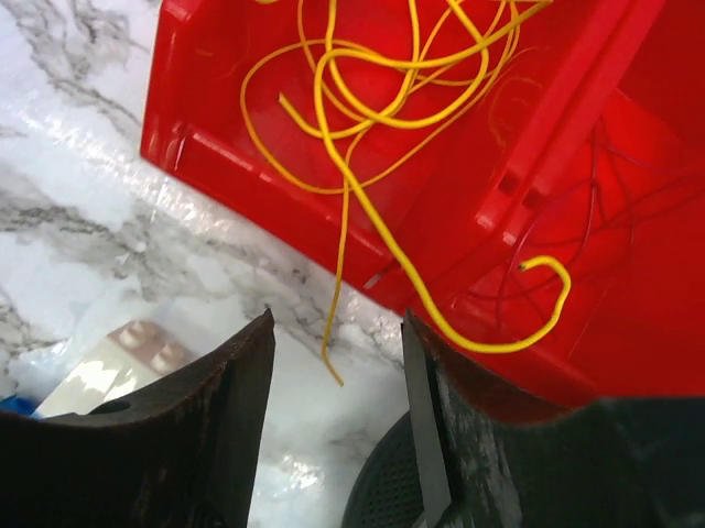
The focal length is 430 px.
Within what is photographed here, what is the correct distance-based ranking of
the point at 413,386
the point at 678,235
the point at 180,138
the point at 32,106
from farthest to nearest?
the point at 678,235
the point at 32,106
the point at 180,138
the point at 413,386

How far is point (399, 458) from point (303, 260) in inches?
4.26

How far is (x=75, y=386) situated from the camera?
6.47 inches

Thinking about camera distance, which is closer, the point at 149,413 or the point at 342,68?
the point at 149,413

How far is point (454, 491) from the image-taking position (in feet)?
0.248

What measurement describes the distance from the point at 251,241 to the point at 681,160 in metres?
0.230

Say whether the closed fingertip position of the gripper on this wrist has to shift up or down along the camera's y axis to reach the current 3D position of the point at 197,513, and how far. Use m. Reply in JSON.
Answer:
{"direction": "down", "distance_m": 0.025}

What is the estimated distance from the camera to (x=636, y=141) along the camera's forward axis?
0.235 metres

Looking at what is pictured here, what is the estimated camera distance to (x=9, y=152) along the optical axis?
0.599 feet

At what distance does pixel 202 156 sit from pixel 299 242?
4.8cm

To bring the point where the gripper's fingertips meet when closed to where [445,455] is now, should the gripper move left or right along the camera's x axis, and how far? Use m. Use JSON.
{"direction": "right", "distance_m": 0.023}

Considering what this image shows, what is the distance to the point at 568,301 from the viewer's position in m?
0.233

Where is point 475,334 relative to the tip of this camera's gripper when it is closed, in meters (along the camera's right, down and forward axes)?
(0.057, 0.010, 0.035)

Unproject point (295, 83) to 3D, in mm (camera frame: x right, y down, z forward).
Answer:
(-28, -85, 199)

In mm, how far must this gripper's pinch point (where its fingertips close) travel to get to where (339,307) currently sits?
65

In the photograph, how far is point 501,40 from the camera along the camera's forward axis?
20.3cm

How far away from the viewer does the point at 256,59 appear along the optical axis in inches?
7.43

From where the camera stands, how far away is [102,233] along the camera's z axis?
7.54 inches

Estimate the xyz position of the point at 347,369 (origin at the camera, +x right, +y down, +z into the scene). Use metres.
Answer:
(-0.004, 0.052, 0.217)

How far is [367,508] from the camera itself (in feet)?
0.694

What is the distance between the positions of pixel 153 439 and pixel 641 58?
0.830ft

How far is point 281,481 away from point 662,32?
0.273 metres

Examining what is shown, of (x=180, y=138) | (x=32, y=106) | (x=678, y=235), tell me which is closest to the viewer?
(x=180, y=138)

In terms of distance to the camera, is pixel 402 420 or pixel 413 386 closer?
pixel 413 386

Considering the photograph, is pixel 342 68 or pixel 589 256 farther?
pixel 589 256

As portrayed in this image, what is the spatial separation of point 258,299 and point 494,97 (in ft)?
0.458

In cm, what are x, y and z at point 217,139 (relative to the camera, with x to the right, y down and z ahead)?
(-5.0, -4.6, 15.7)
